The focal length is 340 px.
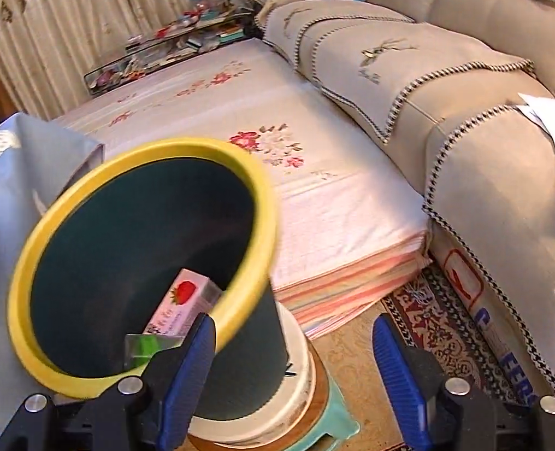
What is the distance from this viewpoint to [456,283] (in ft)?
2.42

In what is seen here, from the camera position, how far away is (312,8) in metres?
1.30

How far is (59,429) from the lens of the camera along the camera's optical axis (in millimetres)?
59

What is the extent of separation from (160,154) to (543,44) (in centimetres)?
109.4

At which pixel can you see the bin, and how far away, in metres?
(142, 229), 0.330 metres

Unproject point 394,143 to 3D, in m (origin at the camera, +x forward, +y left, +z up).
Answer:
(0.794, -0.291, 0.208)

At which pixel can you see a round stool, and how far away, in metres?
(294, 435), 0.389 metres

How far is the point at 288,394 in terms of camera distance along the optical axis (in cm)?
36.0

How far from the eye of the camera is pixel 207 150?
0.904ft

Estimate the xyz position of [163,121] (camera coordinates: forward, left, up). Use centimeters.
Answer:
(142.6, 52.2, 47.8)

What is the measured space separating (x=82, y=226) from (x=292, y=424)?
346 millimetres

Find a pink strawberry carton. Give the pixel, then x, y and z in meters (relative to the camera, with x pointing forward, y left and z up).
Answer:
[181, 300], at (0.361, 0.109, -0.084)

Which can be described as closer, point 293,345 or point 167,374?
point 167,374

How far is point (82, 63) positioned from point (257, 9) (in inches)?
56.88

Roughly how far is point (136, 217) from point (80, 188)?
0.220 ft

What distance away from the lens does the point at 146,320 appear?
370mm

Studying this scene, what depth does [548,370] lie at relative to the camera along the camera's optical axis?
1.217 ft

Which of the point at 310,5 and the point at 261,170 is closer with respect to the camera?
the point at 261,170

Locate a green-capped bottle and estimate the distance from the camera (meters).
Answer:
(142, 347), 0.278 meters

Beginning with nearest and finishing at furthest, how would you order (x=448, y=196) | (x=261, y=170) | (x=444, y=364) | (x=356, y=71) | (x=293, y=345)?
(x=261, y=170) → (x=293, y=345) → (x=448, y=196) → (x=444, y=364) → (x=356, y=71)

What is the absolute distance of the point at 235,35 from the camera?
2060 mm
